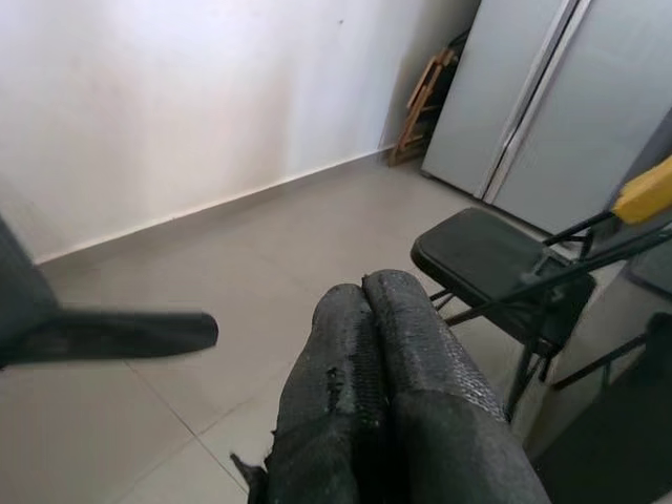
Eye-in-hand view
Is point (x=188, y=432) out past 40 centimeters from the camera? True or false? true
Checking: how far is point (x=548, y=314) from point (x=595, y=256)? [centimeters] 16.4
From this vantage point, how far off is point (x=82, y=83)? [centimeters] 96.7
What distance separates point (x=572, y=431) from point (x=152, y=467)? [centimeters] 83.9
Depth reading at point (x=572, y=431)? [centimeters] 85.6
